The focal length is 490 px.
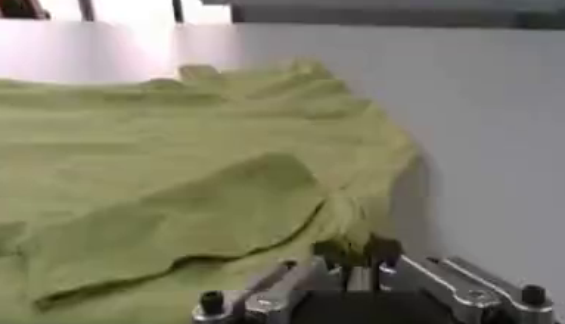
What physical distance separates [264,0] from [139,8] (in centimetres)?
93.2

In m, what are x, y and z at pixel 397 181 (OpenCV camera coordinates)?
(0.082, 0.014, 0.340)

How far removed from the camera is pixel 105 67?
58.7 centimetres

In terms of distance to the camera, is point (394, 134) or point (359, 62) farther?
point (359, 62)

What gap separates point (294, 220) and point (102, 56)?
42.2 cm

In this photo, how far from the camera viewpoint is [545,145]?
1.215 feet

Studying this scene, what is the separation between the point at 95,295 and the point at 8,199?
0.13 metres

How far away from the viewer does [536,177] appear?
0.33 m

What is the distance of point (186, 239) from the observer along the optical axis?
28.8 centimetres

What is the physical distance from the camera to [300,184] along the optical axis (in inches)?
12.71

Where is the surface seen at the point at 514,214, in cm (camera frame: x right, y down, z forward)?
(14.9, 3.4, 29.9)

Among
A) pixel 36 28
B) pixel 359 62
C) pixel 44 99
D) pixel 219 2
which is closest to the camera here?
pixel 44 99

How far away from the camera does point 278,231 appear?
11.58 inches

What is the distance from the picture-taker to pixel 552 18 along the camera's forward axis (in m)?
1.20

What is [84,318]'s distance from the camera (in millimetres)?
250

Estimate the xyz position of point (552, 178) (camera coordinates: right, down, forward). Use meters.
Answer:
(0.194, 0.013, 0.331)

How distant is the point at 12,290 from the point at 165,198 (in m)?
0.09

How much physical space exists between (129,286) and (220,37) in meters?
0.46

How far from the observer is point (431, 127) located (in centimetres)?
41.1

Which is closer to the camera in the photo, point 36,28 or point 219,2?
point 36,28

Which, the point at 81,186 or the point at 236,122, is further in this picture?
the point at 236,122

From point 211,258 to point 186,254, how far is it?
1.4 centimetres

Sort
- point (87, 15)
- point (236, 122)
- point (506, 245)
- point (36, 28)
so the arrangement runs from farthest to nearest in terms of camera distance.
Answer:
point (87, 15) > point (36, 28) > point (236, 122) > point (506, 245)
